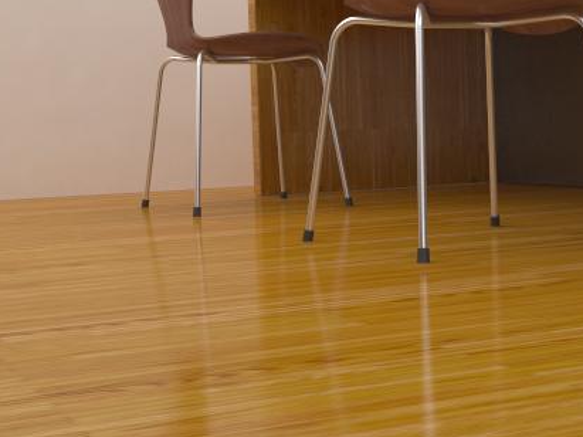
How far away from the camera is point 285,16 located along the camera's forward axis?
3393 mm

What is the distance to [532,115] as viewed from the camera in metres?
3.44

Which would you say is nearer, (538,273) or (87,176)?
(538,273)

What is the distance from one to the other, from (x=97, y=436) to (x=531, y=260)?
0.96 m

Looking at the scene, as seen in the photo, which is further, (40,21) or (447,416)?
(40,21)

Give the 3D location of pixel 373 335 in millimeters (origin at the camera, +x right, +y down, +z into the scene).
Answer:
(76, 107, 1160)

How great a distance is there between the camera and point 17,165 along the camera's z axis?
3.74 metres

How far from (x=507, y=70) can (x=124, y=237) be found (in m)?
1.61

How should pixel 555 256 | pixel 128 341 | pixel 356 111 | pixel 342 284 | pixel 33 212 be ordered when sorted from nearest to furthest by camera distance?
pixel 128 341
pixel 342 284
pixel 555 256
pixel 33 212
pixel 356 111

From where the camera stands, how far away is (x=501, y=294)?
1.38 metres

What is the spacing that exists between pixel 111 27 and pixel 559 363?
9.85ft

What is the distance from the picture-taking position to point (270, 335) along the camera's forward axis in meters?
1.19

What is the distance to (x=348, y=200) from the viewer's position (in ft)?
9.49

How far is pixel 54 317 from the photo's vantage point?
138 cm

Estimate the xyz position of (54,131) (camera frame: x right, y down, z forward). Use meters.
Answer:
(-0.68, -0.26, 3.77)

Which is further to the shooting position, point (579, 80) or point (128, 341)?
point (579, 80)

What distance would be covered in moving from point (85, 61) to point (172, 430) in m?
3.05

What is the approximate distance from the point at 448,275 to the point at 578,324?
1.34ft

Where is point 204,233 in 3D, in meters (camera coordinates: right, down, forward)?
(-0.15, 0.03, 2.33)

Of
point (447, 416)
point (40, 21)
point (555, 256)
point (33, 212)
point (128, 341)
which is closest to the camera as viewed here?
point (447, 416)

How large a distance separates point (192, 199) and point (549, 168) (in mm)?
965

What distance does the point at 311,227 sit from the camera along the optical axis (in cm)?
209

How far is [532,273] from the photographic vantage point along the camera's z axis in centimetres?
155
